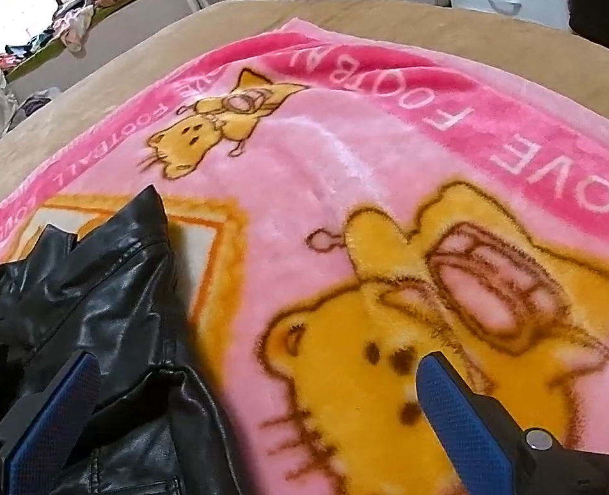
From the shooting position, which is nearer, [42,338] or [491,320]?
[491,320]

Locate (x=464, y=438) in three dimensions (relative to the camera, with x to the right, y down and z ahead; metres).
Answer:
(0.040, 0.046, 0.083)

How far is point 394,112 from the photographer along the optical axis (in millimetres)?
351

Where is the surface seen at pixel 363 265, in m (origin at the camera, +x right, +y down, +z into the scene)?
(0.035, 0.010, 0.235)

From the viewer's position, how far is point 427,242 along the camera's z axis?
0.243 metres

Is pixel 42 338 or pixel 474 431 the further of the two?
pixel 42 338

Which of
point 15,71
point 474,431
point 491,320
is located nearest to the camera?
point 474,431

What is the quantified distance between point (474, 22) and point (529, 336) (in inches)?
19.50

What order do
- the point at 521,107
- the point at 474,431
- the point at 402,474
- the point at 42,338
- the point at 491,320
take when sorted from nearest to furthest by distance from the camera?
the point at 474,431, the point at 402,474, the point at 491,320, the point at 42,338, the point at 521,107

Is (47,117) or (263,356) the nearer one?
(263,356)

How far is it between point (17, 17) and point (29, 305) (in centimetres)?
342.1

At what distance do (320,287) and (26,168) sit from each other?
881 mm

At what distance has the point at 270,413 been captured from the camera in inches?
7.88

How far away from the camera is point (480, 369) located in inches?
6.91

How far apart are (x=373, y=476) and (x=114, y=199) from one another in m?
0.421

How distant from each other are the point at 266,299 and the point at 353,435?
0.113 metres

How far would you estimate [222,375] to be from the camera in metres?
0.228

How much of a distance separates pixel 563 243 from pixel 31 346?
405 millimetres

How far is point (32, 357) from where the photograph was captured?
25.8 cm

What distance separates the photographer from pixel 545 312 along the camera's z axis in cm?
17.2

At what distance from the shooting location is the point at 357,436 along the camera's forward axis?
0.569 ft

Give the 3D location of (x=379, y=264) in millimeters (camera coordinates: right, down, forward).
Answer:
(44, 10, 229)

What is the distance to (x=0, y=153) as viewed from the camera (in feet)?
3.653
